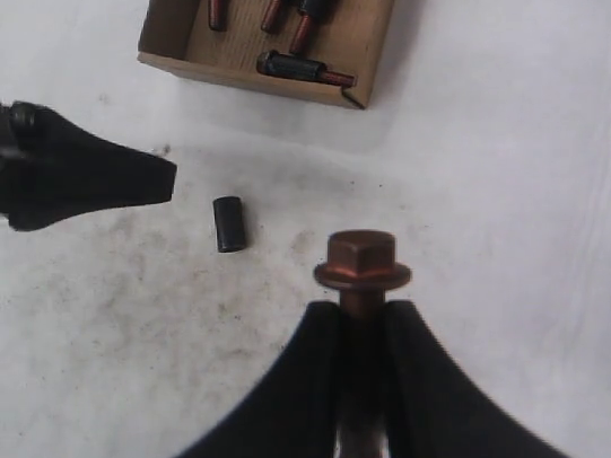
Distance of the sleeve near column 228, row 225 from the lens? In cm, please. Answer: 35.3 cm
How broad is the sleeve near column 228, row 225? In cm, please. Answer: 1.8 cm
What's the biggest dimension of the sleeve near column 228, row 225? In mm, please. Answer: 37 mm
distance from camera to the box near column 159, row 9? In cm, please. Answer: 37.9 cm
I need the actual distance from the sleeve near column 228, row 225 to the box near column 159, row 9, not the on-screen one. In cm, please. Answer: 15.7 cm
